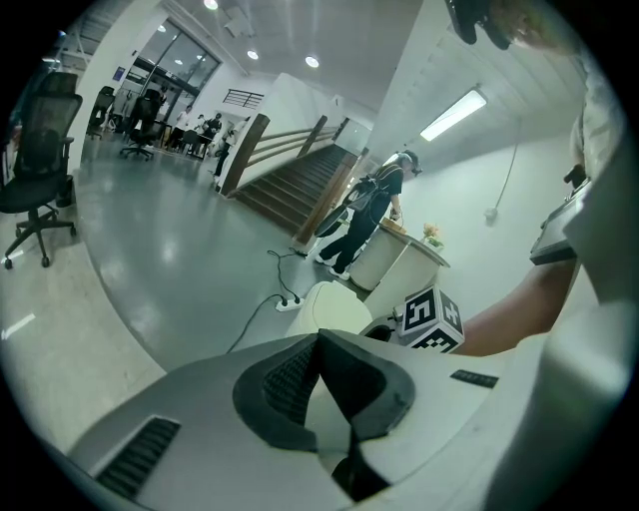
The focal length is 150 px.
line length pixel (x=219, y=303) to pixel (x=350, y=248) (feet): 5
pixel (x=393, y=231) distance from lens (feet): 5
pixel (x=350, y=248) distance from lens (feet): 6
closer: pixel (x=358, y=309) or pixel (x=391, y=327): pixel (x=391, y=327)
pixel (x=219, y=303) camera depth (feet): 2
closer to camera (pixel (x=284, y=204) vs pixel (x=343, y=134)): pixel (x=284, y=204)
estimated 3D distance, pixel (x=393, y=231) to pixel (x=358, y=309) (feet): 4
